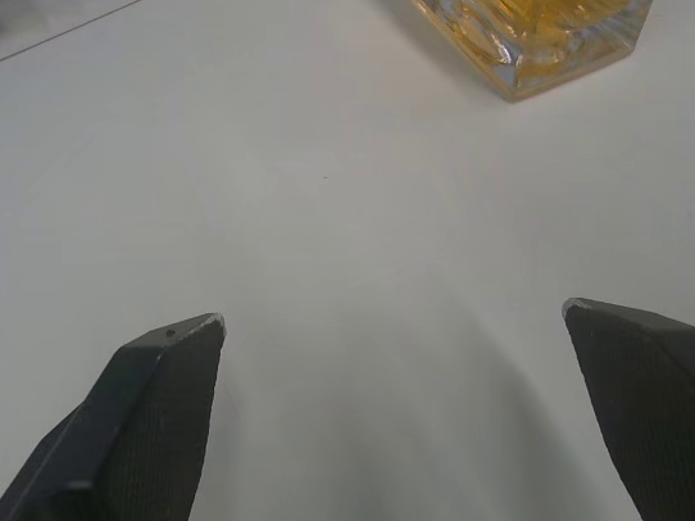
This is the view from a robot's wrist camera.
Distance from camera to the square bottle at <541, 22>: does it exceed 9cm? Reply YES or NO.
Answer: YES
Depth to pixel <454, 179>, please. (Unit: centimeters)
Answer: 17cm
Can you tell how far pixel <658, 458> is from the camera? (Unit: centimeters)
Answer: 7cm
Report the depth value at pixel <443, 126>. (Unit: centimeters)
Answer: 18cm
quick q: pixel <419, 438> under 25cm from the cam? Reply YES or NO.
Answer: YES
